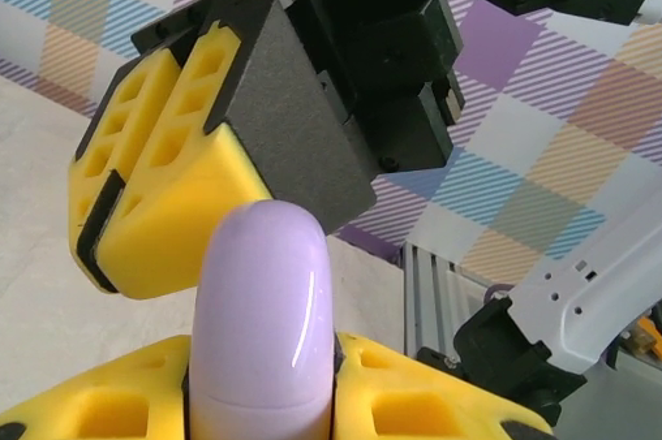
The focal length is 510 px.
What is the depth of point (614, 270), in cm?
35.5
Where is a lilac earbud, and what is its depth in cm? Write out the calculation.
Location: (262, 332)
Opposite edges: (192, 343), (332, 343)
Size in pixels = 332 - 192 = 140 px
Real size ≈ 1.9 cm
Distance from the camera = focal length · real size / size in pixels = 510 · 1.9 / 140 = 6.9 cm
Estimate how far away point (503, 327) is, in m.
0.406
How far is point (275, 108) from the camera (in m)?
0.106
